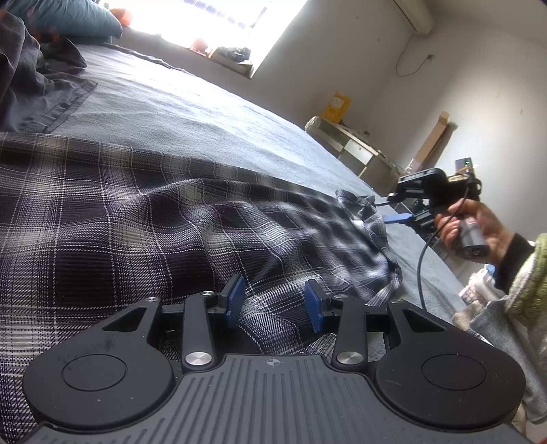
Tell me the distance from the camera to the spot at (450, 310).
(A) 70 cm (B) 34 cm (C) 146 cm (D) 304 cm
B
Is the spot at (69, 308) set back farther from the camera than the spot at (188, 53)?
(A) Yes (B) No
B
Estimate the real-world distance between the spot at (249, 27) and the spot at (279, 19).
(A) 73 cm (B) 52 cm (C) 26 cm (D) 37 cm
B
Would the spot at (249, 27) be farther from the viewpoint than the spot at (474, 152)?
(A) Yes (B) No
A
How far does the camera sit from the spot at (388, 31)?
(A) 125 cm (B) 182 cm
B
What distance is the spot at (279, 19) from the camera at?
(A) 170 cm (B) 286 cm
A
